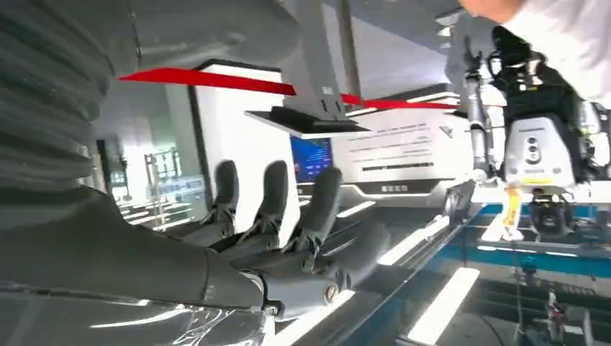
When the surface at [534, 69] and the surface at [343, 120] are compared by camera distance, the farther is the surface at [534, 69].
The vector from the surface at [534, 69] to the surface at [331, 161] has a length of 25 ft.
The range offset of the surface at [331, 161] beyond the surface at [552, 127] is 25 ft.
The surface at [534, 81] has a depth from the camera of 5 ft.
From the viewpoint of this photo, the surface at [531, 60] is 5 ft away.
The camera is separated from the surface at [562, 142] by 5 ft.
